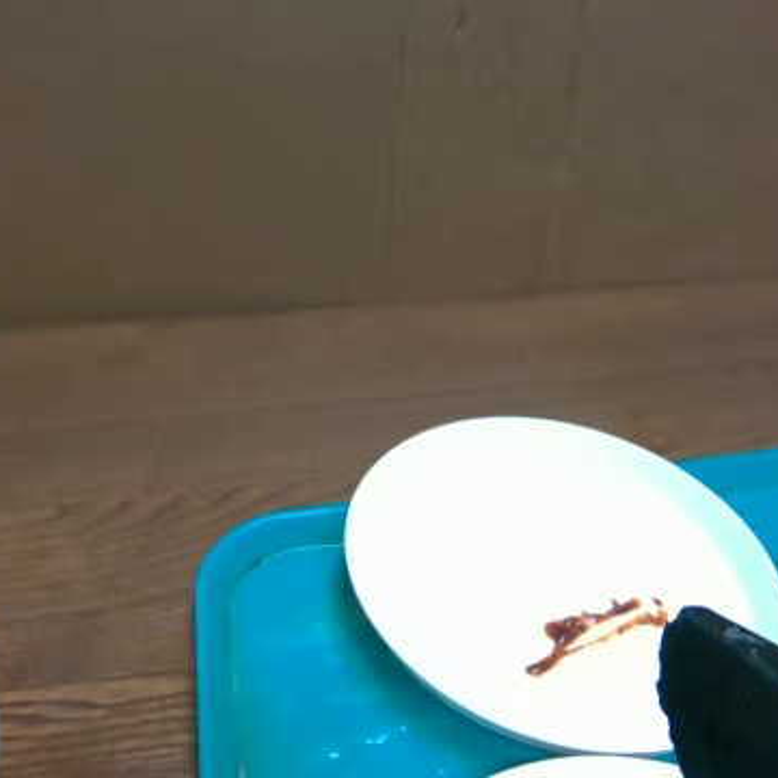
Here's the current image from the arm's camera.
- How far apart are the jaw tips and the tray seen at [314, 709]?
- about 0.198 m
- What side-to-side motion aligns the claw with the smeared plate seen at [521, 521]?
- right 0.099 m
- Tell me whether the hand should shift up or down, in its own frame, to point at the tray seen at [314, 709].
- down
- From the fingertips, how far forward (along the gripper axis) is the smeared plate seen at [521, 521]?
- about 0.217 m
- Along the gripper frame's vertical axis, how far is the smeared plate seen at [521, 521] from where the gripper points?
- down 0.141 m
